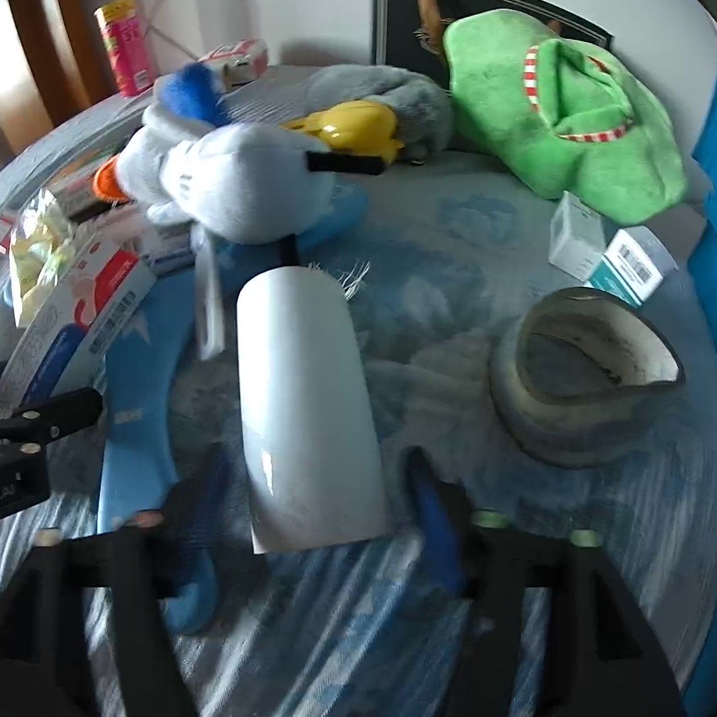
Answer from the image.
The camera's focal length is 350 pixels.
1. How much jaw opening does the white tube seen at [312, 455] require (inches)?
1.6 in
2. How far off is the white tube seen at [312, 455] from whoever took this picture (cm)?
9.3 cm
